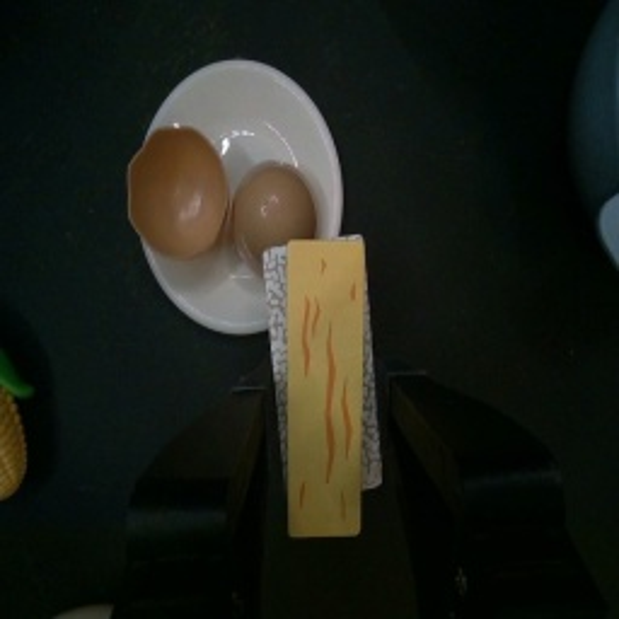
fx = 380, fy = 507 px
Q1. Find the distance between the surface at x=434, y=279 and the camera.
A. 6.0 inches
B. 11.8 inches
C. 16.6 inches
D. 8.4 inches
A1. D.

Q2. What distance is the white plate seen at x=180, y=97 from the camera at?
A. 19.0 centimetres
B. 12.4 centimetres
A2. A.

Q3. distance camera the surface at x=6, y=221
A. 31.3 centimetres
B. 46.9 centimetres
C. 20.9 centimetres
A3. C.

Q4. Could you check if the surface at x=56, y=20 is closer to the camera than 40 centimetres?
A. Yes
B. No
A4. A.

